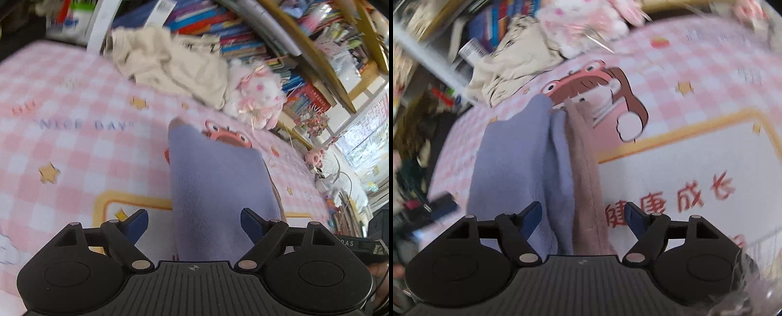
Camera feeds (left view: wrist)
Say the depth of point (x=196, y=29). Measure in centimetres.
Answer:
38.0 centimeters
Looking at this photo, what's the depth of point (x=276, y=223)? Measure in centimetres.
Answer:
9.4 centimeters
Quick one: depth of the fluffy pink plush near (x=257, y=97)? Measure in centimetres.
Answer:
41.7 centimeters
